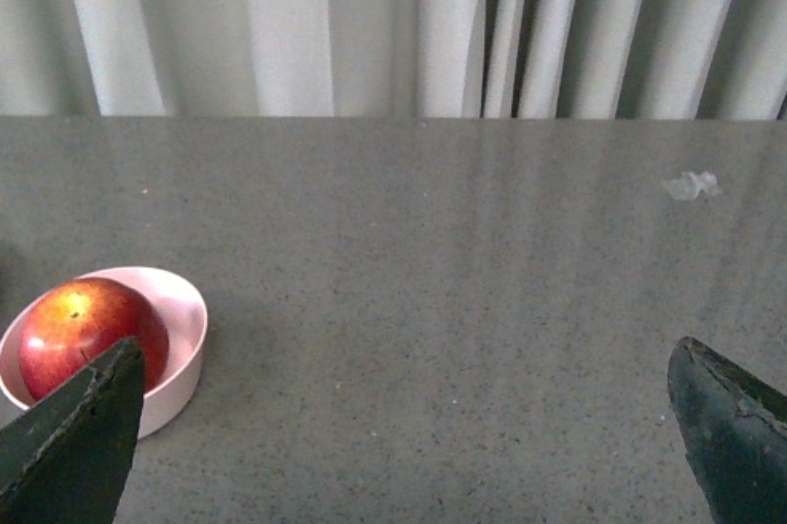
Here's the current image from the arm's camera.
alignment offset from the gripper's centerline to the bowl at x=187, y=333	Left: 115 mm; down: 198 mm.
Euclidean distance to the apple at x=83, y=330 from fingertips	278 mm.
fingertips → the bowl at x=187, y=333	328 mm.
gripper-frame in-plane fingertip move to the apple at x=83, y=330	Left: 150 mm; down: 149 mm.
